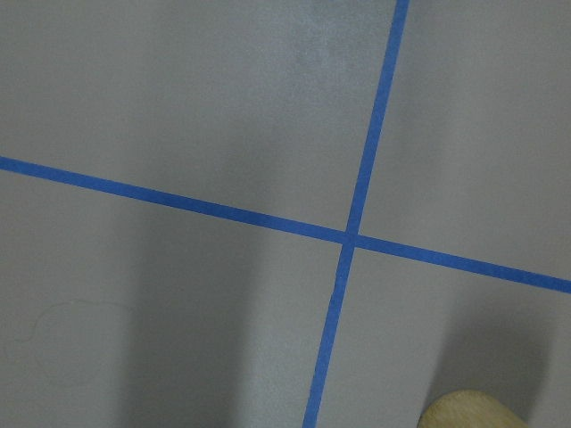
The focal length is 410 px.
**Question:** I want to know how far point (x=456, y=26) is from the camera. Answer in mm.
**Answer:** 326 millimeters.

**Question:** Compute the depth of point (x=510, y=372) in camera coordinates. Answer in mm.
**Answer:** 322 millimeters.

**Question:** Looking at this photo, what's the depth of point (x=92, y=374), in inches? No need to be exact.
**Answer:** 13 inches.

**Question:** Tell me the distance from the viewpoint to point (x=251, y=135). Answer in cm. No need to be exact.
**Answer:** 33 centimeters.

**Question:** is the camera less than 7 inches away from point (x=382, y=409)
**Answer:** Nope.

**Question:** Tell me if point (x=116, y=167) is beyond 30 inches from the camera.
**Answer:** Nope.

